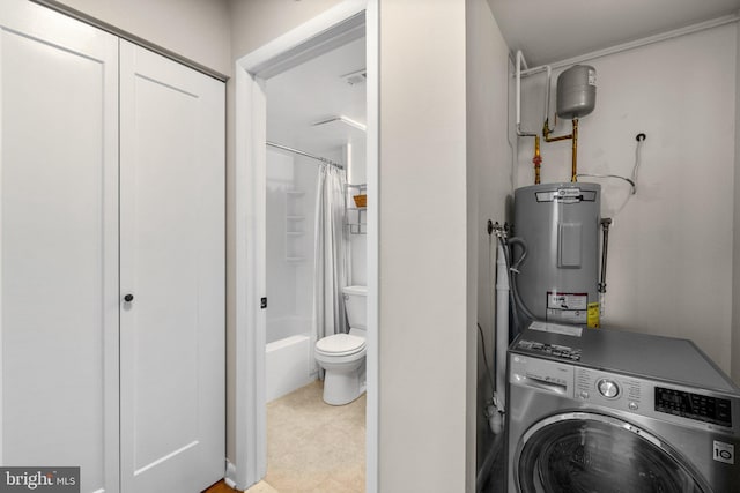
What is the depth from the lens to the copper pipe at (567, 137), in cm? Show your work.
Edge pixels: (573, 118), (572, 181)
True size parallel to the image plane: about 37.7 cm
Size in the image = sqrt((573 - 572)^2 + (181 - 118)^2) = 63 px
Focal length: about 310 px
Depth = focal length * true size / size in the image = 310 * 37.7 / 63 = 185.5 cm
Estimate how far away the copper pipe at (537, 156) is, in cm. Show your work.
Edge pixels: (537, 134), (537, 184)
True size parallel to the image plane: about 31.2 cm
Size in the image = 184 - 134 = 50 px
Depth = focal length * true size / size in the image = 310 * 31.2 / 50 = 193.4 cm
